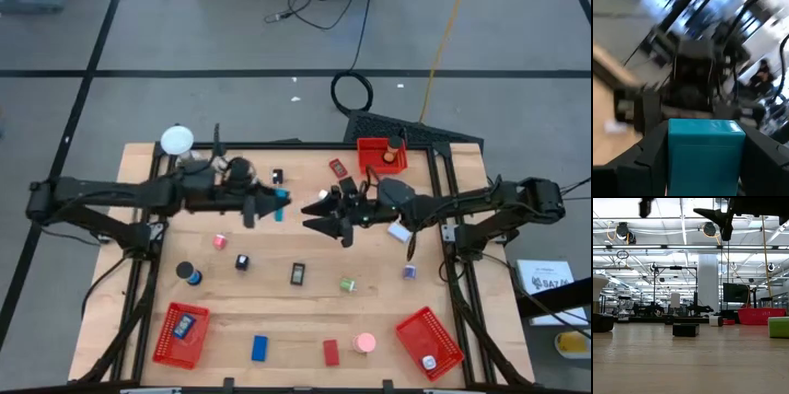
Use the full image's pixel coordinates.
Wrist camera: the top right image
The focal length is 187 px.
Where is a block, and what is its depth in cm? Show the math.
Position in the image: (705, 153)
Edge pixels: (668, 157), (740, 157)
Span in pixels = 740 - 668 = 72 px
Physical span ≈ 3.4 cm
Distance from the camera = focal length * physical span / span in pixels = 187 * 3.4 / 72 = 8.8 cm
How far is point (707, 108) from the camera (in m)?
0.225
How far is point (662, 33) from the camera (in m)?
0.989
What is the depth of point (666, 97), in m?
0.227
